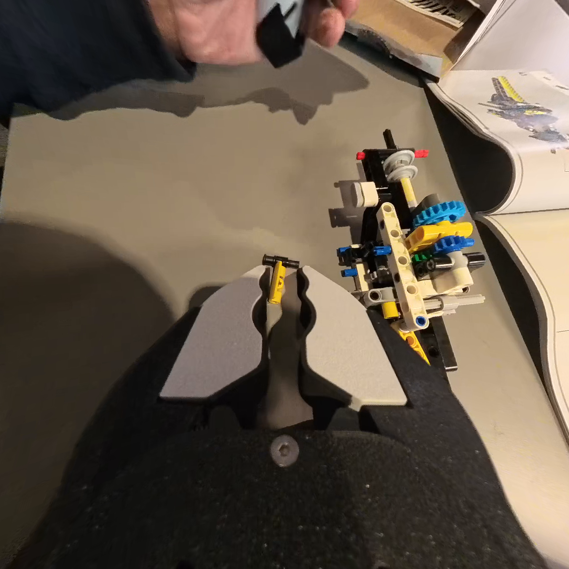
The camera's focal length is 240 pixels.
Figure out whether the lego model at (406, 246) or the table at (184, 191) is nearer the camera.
The lego model
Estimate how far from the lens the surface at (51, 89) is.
176 mm
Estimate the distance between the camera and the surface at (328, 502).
43 mm
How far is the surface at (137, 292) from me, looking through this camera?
151 mm
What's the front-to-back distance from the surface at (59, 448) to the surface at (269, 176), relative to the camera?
60 mm
